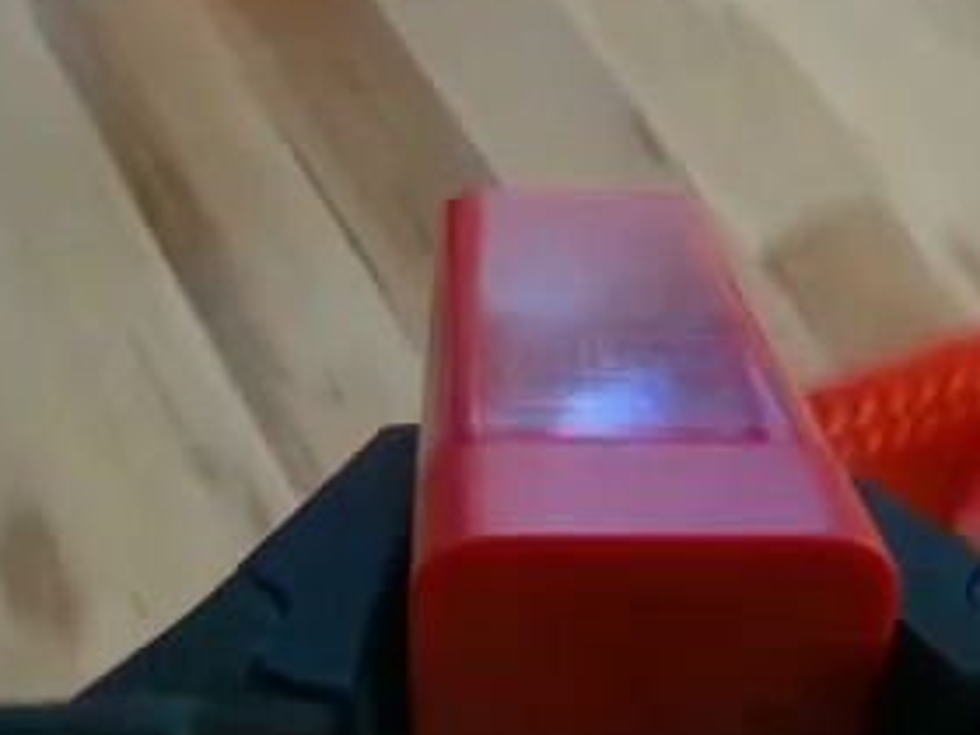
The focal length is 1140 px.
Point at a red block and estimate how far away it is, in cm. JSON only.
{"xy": [652, 589], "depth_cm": 6.4}
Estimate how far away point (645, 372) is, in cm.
8.2
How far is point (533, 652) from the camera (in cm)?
6.5
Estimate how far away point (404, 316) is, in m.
0.297
